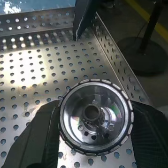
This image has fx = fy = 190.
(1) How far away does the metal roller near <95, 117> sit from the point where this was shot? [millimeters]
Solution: 92
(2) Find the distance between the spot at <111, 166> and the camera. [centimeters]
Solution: 18.6
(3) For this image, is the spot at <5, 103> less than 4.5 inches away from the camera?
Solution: No
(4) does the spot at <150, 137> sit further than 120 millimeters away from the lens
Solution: No
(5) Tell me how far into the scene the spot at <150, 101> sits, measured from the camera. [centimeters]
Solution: 20.7
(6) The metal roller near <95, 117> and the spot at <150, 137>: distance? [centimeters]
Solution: 2.8
